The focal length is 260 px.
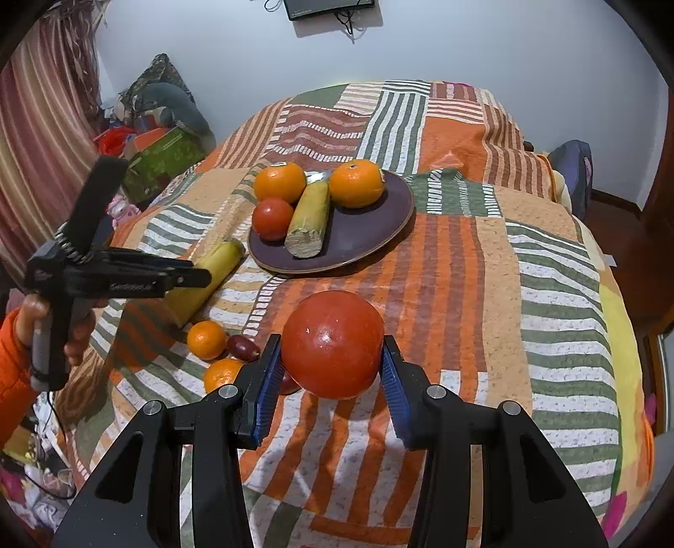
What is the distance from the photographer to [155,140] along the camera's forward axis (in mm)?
1077

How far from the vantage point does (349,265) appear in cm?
23.4

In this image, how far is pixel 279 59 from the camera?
3.093ft

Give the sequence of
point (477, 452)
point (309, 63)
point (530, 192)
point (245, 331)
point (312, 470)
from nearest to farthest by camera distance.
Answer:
1. point (477, 452)
2. point (312, 470)
3. point (245, 331)
4. point (530, 192)
5. point (309, 63)

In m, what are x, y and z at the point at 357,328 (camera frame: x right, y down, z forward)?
(0.010, 0.018, 0.096)

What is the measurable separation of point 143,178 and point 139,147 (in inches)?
8.34

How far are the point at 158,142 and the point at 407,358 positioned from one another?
1.613 meters

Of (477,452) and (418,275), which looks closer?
(477,452)

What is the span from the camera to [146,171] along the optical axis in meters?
1.109

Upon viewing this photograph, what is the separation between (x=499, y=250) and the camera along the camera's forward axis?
198 millimetres

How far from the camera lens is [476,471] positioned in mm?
85

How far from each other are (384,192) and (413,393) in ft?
0.849

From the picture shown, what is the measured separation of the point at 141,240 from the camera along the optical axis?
1.152 feet

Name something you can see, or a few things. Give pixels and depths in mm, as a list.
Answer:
- plate (379, 236): 237 mm
- striped quilt (485, 274): 184 mm
- green box (164, 156): 1155 mm

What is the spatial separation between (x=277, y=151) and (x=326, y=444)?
43.7 cm

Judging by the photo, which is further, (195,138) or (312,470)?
(195,138)

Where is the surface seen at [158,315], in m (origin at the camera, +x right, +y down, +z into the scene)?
(-0.191, 0.040, 0.244)

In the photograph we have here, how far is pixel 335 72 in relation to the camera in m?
0.964
